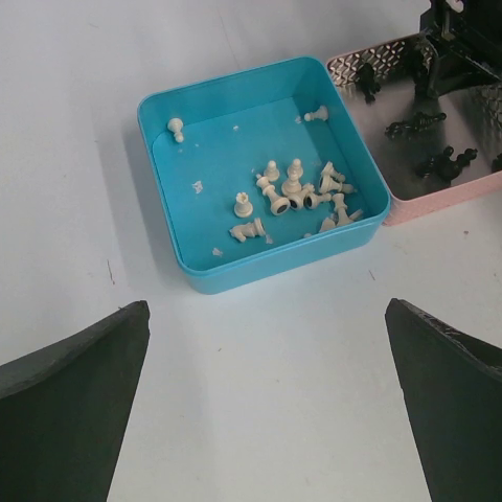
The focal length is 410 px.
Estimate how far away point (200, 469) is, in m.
0.318
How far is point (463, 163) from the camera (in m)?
0.407
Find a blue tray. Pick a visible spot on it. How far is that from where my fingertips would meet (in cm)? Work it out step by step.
Where the fingertips would meet: at (268, 302), depth ≈ 14.9 cm
Blue tray: at (243, 124), depth ≈ 42.7 cm
Forward = object depth − fingertip depth = 42.7 − 14.9 = 27.8 cm
Right of the fingertips ≈ -3.0 cm
Down from the fingertips ≈ -15.3 cm
Straight-line distance = √(forward² + right² + down²) = √(27.8² + (-3.0)² + (-15.3)²) = 31.9 cm
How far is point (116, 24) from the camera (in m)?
0.479
